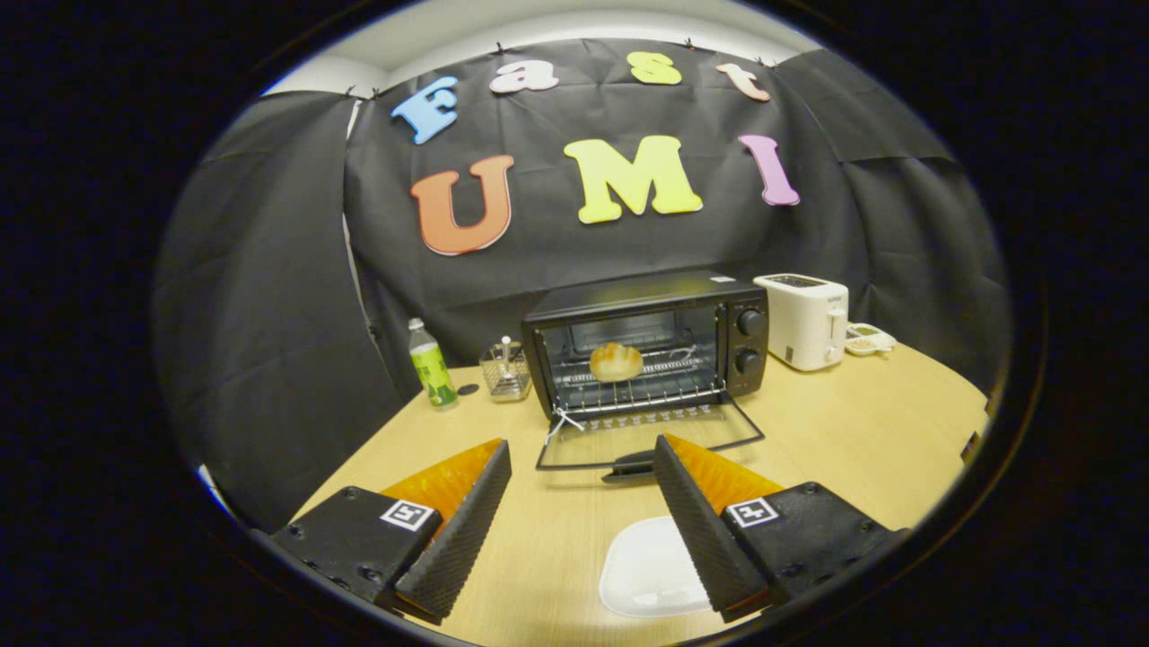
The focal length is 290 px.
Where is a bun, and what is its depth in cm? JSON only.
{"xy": [616, 362], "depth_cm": 38.9}
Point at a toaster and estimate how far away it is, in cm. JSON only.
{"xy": [805, 319], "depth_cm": 37.4}
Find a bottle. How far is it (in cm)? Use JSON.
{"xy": [431, 364], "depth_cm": 50.2}
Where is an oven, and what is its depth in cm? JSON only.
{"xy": [651, 345], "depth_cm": 56.8}
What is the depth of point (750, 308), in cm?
33.3
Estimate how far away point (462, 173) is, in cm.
69.0
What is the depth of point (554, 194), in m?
0.703
